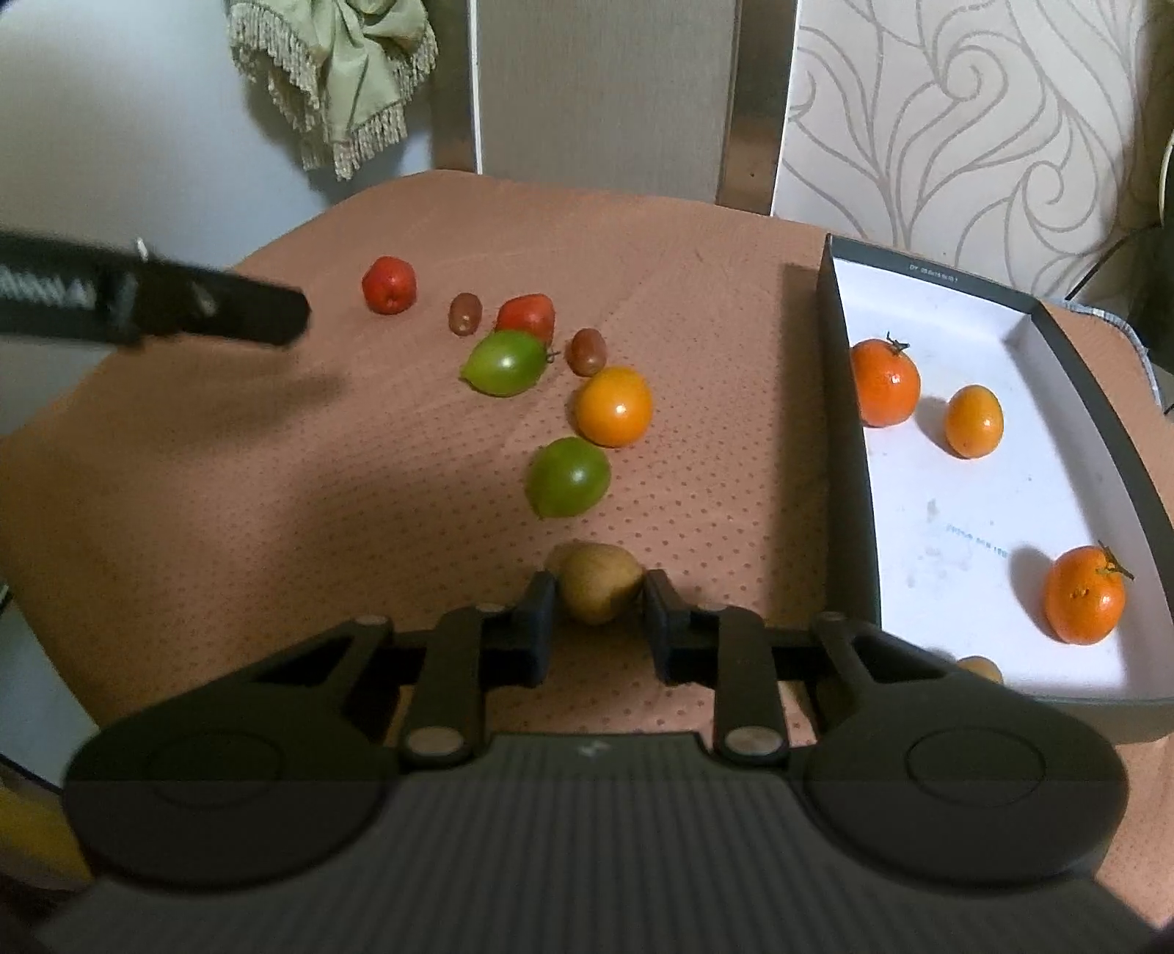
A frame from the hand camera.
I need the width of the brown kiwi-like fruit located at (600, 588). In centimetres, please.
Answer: 2.1 centimetres
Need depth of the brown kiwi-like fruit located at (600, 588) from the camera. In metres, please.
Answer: 0.142 metres
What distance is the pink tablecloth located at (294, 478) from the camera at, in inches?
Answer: 8.0 inches
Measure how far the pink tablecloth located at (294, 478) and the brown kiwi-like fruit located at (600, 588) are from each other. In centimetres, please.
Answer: 14.3 centimetres
